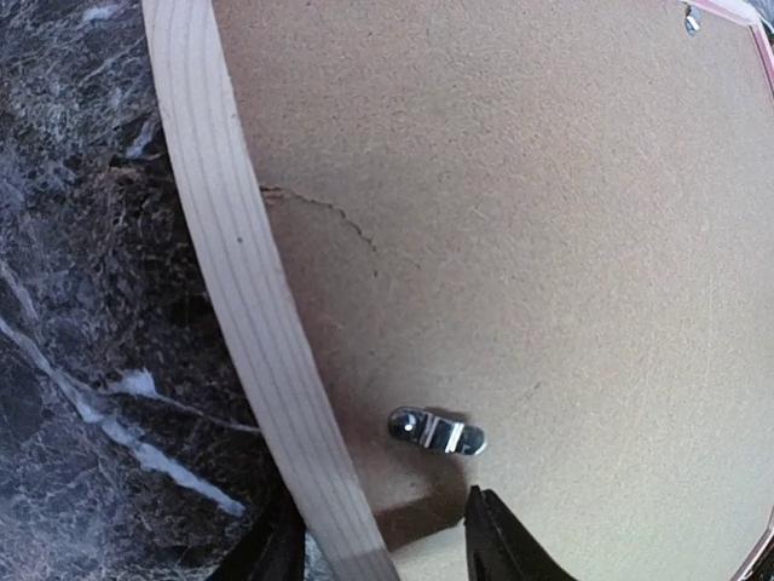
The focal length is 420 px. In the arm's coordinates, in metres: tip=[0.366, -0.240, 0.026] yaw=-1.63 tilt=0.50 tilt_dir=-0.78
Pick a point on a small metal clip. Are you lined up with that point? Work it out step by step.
Small metal clip: at (417, 426)
Spot straight below the gripper: (383, 507)
Error right in the picture ~ 0.008 m
Error up in the picture ~ 0.022 m
Picture right, in the arm's axes = (cos(yaw), sin(yaw)) = (cos(-1.63), sin(-1.63)) = (-0.059, -0.998)
Picture up, in the arm's axes = (-sin(yaw), cos(yaw)) = (0.998, -0.059)
Move = error right * picture right + error up * picture up = 0.008 * (-0.059, -0.998) + 0.022 * (0.998, -0.059) = (0.021, -0.009) m
New position = tip + move = (0.366, -0.240) + (0.021, -0.009) = (0.387, -0.249) m
Distance to move = sqrt(0.021**2 + (-0.009)**2) = 0.023 m
Lined up (within 0.02 m)? 0.023 >= 0.02, so no
